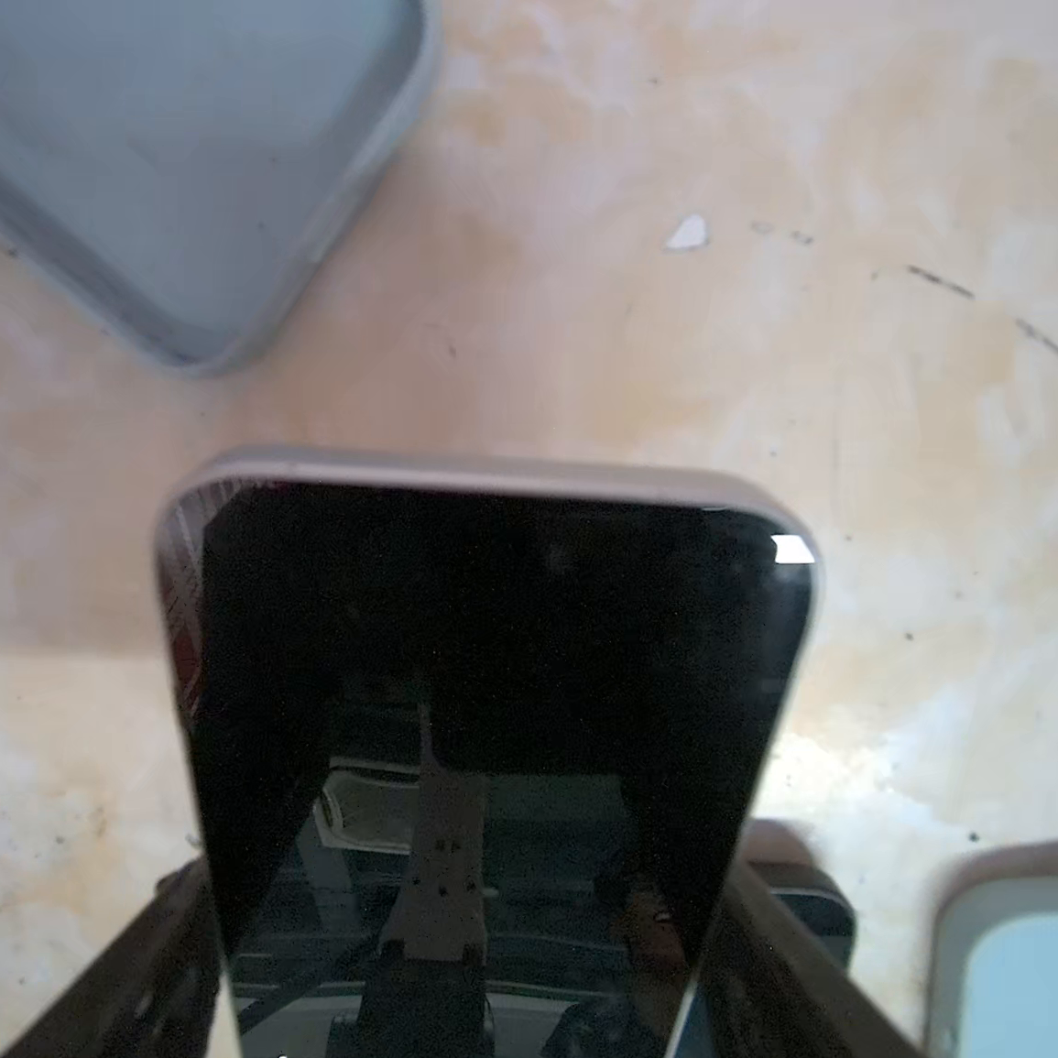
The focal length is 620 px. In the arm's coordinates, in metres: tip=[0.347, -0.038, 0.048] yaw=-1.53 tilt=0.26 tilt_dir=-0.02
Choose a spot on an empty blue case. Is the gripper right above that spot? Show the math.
Empty blue case: at (139, 143)
Where the gripper would land: (452, 752)
Offset right in the picture ≈ -0.053 m
Offset up in the picture ≈ 0.109 m
Picture right, in the arm's axes = (cos(yaw), sin(yaw)) = (cos(-1.53), sin(-1.53)) = (0.041, -0.999)
Picture up, in the arm's axes = (-sin(yaw), cos(yaw)) = (0.999, 0.041)
Move = offset right × picture right + offset up × picture up = -0.053 × (0.041, -0.999) + 0.109 × (0.999, 0.041) = (0.107, 0.057) m
Goal = tip + move = (0.347, -0.038) + (0.107, 0.057) = (0.454, 0.019) m
Length of the move = √(0.107² + 0.057²) = 0.121 m
Lined up (within 0.02 m)? 0.121 ≥ 0.02, so no
